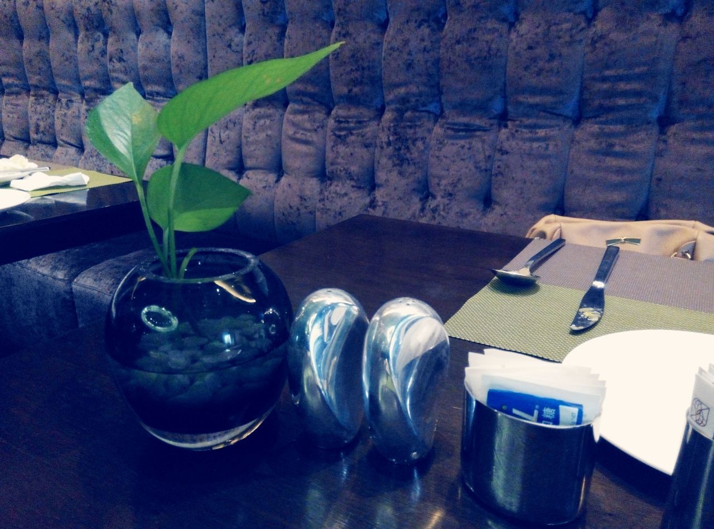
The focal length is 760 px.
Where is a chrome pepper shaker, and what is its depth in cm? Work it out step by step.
Pixel: (404, 378)
Opposite edges: (400, 462), (408, 297)
Span in the image = √((408 − 400)² + (462 − 297)²) = 165 px
True span ≈ 8.9 cm
Distance from the camera = focal length × true span ÷ span in the image = 760 × 8.9 ÷ 165 = 41.0 cm
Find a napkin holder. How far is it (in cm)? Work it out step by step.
Pixel: (525, 464)
Opposite edges: (461, 434), (587, 493)
Span in the image = √((587 − 461)² + (493 − 434)²) = 139 px
True span ≈ 6.8 cm
Distance from the camera = focal length × true span ÷ span in the image = 760 × 6.8 ÷ 139 = 37.2 cm
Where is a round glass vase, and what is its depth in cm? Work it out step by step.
Pixel: (201, 347)
Opposite edges: (179, 445), (222, 250)
Span in the image = √((222 − 179)² + (445 − 250)²) = 200 px
True span ≈ 10.9 cm
Distance from the camera = focal length × true span ÷ span in the image = 760 × 10.9 ÷ 200 = 41.4 cm
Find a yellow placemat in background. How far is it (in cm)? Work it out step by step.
Pixel: (92, 182)
Opposite edges: (30, 191), (129, 178)
Span in the image = √((129 − 30)² + (191 − 178)²) = 100 px
True span ≈ 16.6 cm
Distance from the camera = focal length × true span ÷ span in the image = 760 × 16.6 ÷ 100 = 126.2 cm
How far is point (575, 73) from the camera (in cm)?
107.7
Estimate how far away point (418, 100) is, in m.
1.260
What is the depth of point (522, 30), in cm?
110.2
